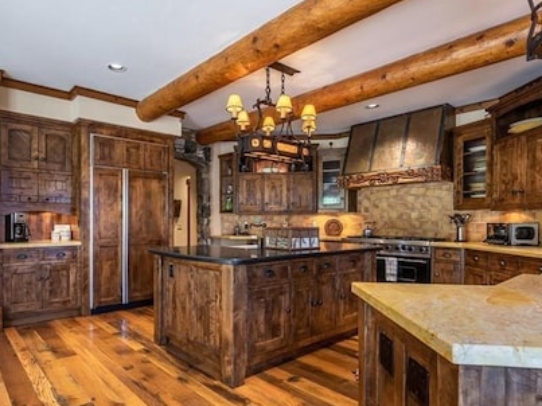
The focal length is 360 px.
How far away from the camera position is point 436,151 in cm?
521

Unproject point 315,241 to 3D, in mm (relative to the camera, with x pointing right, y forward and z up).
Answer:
(407, 3646, -388)

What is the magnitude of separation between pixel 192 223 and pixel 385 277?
13.2 ft

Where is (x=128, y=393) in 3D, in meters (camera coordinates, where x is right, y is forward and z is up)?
(-1.01, 2.37, -1.35)

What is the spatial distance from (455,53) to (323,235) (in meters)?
4.00

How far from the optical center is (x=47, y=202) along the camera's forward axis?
4.20 metres

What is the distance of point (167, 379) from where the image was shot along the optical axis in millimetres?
2621

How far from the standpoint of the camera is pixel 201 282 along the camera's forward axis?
288 cm

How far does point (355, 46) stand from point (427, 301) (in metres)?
2.78

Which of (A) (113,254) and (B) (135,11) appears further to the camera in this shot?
(A) (113,254)

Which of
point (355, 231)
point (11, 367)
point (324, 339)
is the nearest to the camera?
point (11, 367)

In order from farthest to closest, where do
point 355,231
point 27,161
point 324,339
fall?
point 355,231 > point 27,161 > point 324,339

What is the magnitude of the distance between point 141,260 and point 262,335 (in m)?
2.60

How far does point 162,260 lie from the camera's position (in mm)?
3234

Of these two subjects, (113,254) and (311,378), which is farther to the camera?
(113,254)

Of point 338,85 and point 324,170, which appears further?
point 324,170

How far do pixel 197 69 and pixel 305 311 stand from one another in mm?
2569

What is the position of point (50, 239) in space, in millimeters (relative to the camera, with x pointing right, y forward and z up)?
(-2906, 4388, -484)

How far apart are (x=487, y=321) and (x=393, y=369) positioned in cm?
34

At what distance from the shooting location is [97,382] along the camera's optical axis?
2490mm

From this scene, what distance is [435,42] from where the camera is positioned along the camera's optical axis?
349cm

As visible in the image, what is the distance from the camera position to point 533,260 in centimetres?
383

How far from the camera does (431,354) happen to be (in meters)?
1.01
